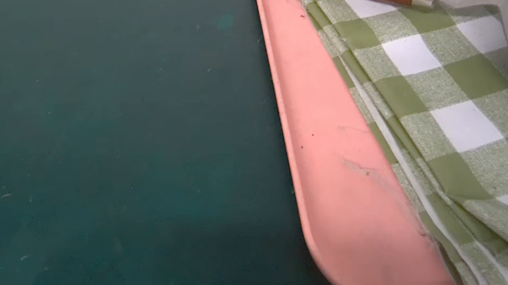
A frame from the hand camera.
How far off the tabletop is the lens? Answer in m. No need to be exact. around 0.17 m
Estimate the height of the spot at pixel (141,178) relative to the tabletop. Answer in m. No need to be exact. around 0.00 m
